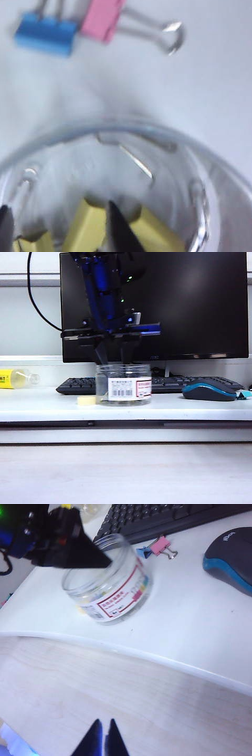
1. For the fingers to point straight at the yellow clip seen at <88, 231>, how much horizontal and vertical travel is needed?
About 0.008 m to the right and 0.045 m down.
2. From the tips of the fingers, how far forward along the approach axis is the yellow clip seen at <88, 231>?
0.027 m.
